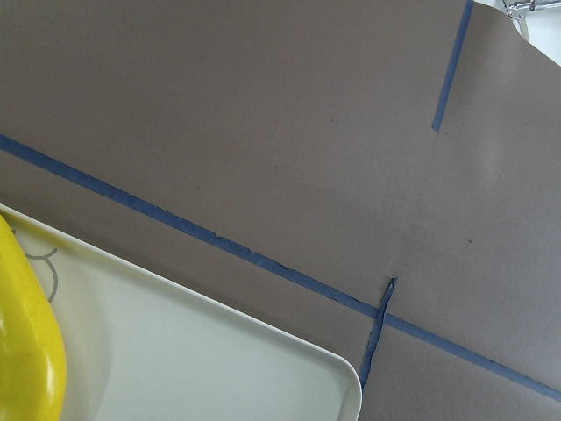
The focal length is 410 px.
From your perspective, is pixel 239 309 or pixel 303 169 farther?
pixel 303 169

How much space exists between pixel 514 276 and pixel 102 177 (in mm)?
422

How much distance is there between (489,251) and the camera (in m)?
0.434

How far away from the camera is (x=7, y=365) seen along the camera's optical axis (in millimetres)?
242

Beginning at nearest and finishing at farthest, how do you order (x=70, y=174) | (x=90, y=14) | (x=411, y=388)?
(x=70, y=174)
(x=90, y=14)
(x=411, y=388)

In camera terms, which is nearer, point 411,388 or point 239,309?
point 239,309

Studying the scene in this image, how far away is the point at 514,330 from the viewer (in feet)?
1.403

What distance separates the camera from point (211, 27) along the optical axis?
1.195 ft

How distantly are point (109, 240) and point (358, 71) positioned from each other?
28.5 cm

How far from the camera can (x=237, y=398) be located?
0.315m

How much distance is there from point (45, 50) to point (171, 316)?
0.738 ft

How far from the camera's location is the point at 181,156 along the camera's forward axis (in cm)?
33.4

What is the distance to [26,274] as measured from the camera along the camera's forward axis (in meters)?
0.257

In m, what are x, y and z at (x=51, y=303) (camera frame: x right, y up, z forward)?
(-0.160, -0.063, 0.283)

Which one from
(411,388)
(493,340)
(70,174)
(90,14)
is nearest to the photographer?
(70,174)

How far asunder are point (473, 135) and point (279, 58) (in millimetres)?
236

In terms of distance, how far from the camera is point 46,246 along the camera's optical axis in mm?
288

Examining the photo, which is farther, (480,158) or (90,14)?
(480,158)

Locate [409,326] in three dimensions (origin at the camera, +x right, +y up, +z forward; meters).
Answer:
(0.121, -0.107, 0.383)

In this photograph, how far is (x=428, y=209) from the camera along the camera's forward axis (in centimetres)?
41.5

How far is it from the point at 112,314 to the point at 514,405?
1.296ft

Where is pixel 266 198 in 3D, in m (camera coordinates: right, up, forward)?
(-0.012, 0.012, 0.355)

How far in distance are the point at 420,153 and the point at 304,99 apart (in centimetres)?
13.6
